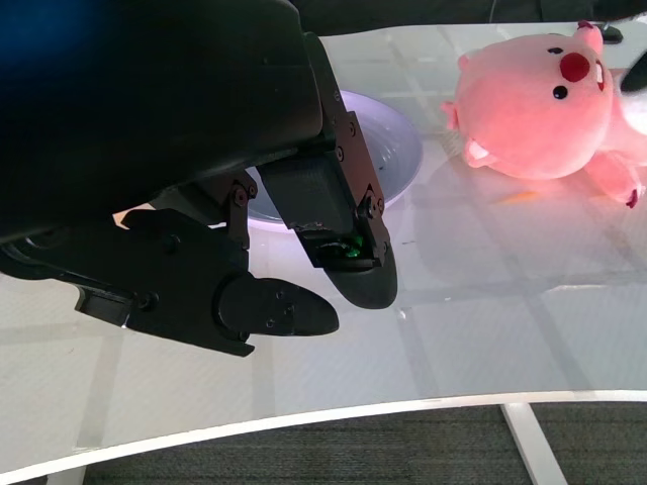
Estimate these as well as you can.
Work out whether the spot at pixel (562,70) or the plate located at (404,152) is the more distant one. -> the plate located at (404,152)
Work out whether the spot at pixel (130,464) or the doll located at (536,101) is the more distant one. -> the spot at pixel (130,464)
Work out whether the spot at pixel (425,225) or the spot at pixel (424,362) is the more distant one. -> the spot at pixel (425,225)
